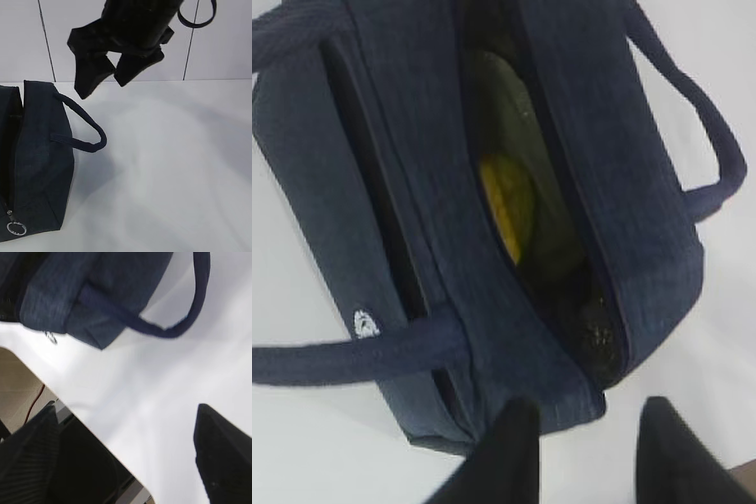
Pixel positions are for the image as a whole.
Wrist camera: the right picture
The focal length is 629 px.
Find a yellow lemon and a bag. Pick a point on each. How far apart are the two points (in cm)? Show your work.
Yellow lemon: at (504, 206), depth ≈ 30.3 cm
Bag: at (424, 181), depth ≈ 21.3 cm
Offset across the image ≈ 1.6 cm
Depth offset = 30.3 - 21.3 = 9.0 cm
Total distance = √(offset across the image² + depth offset²) = √(1.6² + 9.0²) = 9.1 cm
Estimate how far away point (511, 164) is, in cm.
31.3
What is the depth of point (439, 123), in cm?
21.8
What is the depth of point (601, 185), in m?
0.26
